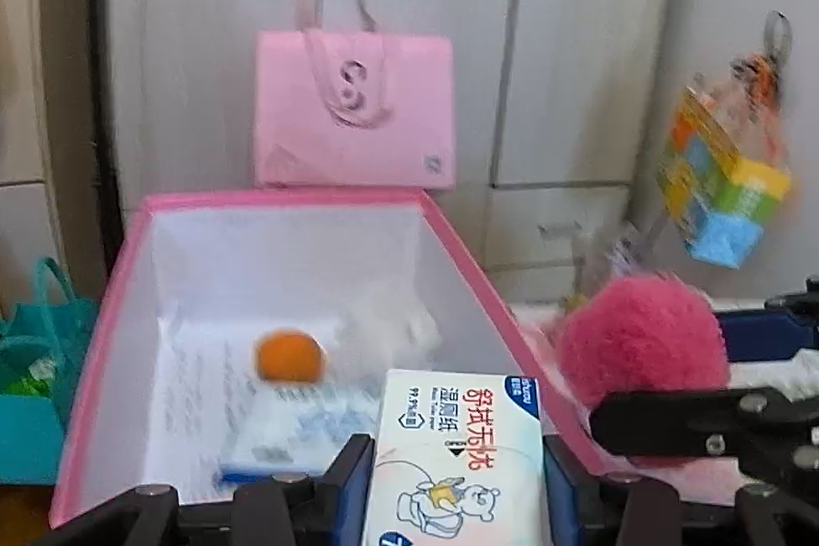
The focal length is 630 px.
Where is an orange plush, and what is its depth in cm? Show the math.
Position in the image: (286, 354)
Opposite edges: (255, 356), (323, 356)
Span in the image = 323 - 255 = 68 px
True span ≈ 4.6 cm
Distance from the camera = focal length * true span / span in the image = 630 * 4.6 / 68 = 42.6 cm
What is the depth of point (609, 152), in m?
1.29
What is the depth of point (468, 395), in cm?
15.6
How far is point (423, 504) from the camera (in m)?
0.13
